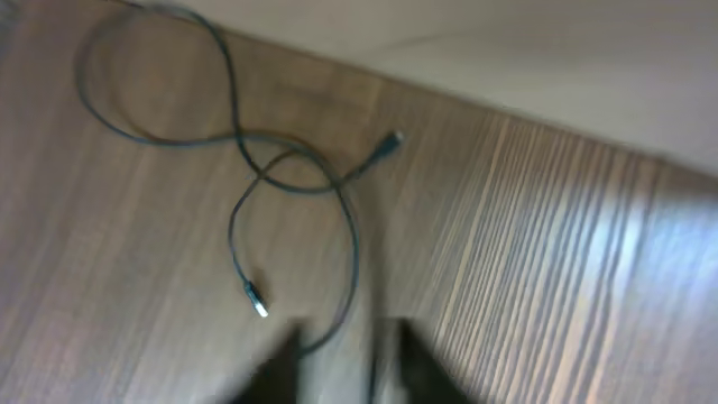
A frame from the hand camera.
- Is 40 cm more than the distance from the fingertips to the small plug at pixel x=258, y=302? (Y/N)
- Y.
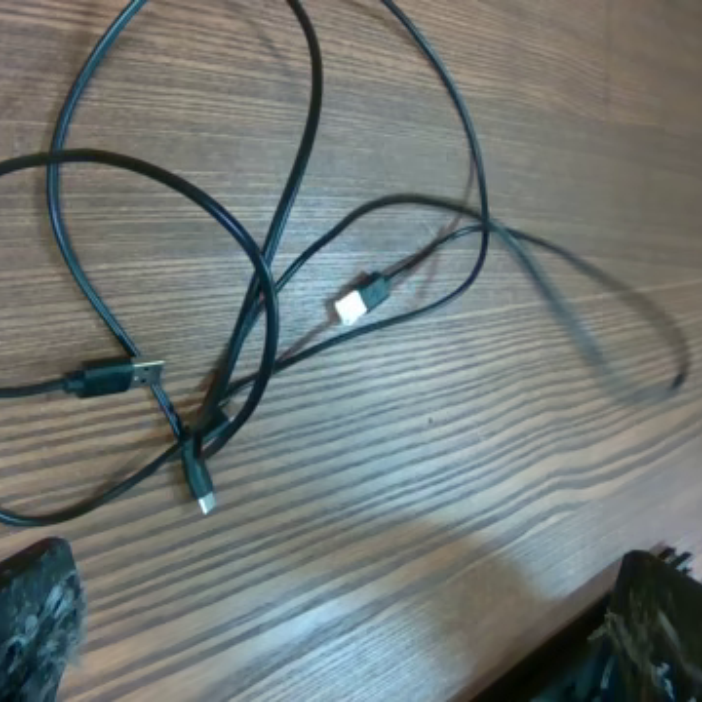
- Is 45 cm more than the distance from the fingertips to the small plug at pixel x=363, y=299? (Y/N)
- Y.
